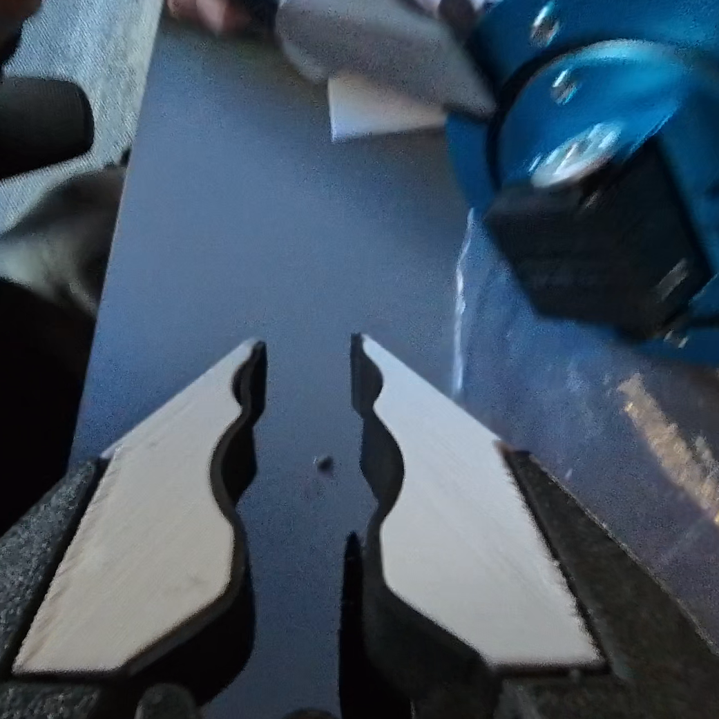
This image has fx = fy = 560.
Say how far the surface at x=386, y=277 is from the tiny dark screw at x=325, y=463. (in cm) Somewhere around 7.5 centimeters.
Which is nearer to us in this shot, the grey table at x=262, y=238 or the tiny dark screw at x=325, y=463? The tiny dark screw is nearer the lens.
the depth at the surface at x=386, y=277? (in cm) The depth is 21.8 centimeters.
Say which is nearer to the lens: the surface at x=630, y=535 or the surface at x=533, y=36. the surface at x=533, y=36
